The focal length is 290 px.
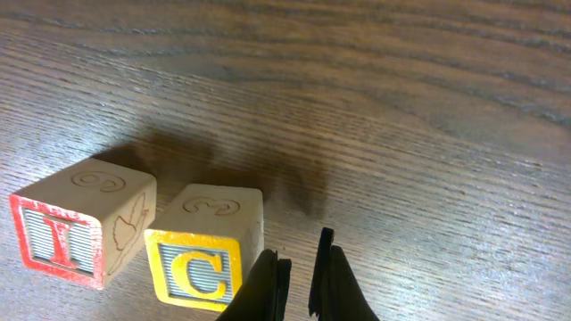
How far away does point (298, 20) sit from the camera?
3.29 inches

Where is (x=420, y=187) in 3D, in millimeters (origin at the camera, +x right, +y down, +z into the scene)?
(47, 9, 98)

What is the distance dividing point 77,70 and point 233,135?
0.06 m

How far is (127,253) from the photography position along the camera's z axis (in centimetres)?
10.5

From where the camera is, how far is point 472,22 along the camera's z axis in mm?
77

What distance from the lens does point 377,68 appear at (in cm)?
8.5

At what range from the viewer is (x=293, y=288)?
0.405ft

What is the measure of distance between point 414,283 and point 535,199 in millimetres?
51

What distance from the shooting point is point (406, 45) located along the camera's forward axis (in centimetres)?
8.2

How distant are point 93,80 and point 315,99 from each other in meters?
0.08

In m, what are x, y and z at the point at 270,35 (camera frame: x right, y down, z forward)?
(-0.004, -0.037, 0.086)

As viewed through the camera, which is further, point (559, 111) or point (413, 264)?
point (413, 264)

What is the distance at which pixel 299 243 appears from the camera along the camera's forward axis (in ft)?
0.37

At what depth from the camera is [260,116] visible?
96 mm

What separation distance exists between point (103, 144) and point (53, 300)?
4.15 inches

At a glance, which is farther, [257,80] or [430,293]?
[430,293]

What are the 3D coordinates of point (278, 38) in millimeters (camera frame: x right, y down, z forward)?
(-1, -36, 86)

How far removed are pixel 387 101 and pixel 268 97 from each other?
37 mm

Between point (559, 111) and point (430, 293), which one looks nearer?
point (559, 111)

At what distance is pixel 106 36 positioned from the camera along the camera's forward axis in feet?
0.31
